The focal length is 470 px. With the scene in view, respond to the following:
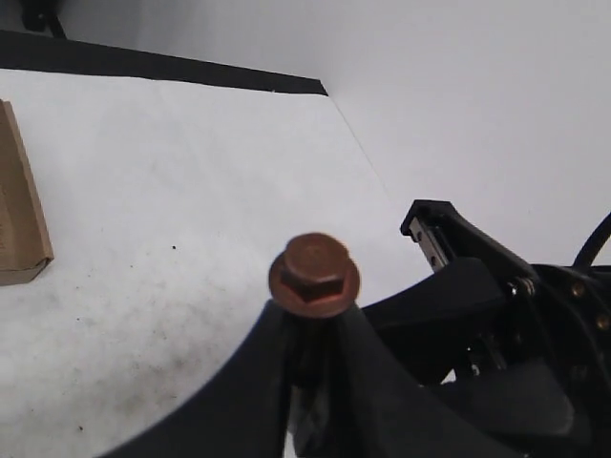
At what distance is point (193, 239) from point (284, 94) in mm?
363

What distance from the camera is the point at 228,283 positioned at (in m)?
0.50

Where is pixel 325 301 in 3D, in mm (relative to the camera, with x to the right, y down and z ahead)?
(4, 18, 94)

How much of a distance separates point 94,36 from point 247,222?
1.07 m

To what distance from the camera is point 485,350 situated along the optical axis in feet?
0.55

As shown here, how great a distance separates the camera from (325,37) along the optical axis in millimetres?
862

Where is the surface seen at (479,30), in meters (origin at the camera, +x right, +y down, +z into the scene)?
(0.251, -0.259, 0.688)

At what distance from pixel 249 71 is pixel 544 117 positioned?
0.44 m

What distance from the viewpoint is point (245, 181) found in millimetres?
599

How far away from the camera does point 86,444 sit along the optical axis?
34.2cm

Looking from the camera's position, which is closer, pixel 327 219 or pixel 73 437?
pixel 73 437

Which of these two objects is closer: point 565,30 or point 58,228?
point 58,228

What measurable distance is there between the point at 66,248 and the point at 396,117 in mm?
567

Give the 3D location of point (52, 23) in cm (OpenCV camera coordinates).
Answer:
(-77.6, -56.6, 145.1)

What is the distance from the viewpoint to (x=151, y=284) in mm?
439

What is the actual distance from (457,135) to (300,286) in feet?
2.31

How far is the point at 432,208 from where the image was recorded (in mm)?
208

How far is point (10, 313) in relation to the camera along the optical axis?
1.155ft

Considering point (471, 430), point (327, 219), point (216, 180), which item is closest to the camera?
point (471, 430)

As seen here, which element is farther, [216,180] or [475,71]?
[475,71]

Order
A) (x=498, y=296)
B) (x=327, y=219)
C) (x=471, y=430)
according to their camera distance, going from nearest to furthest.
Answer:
1. (x=471, y=430)
2. (x=498, y=296)
3. (x=327, y=219)

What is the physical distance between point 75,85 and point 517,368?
1.660ft

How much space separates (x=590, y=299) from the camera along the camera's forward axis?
0.14 m
